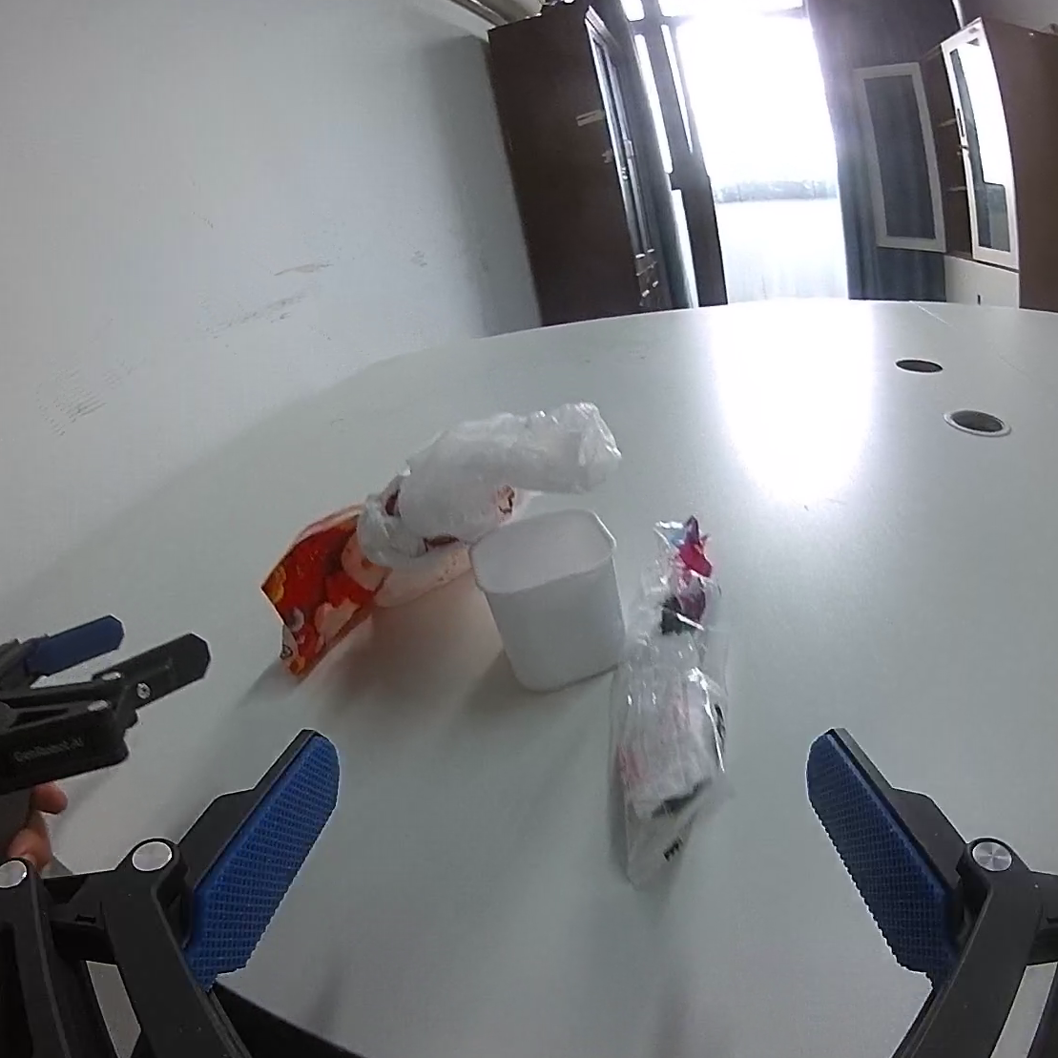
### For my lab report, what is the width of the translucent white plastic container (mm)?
around 54 mm

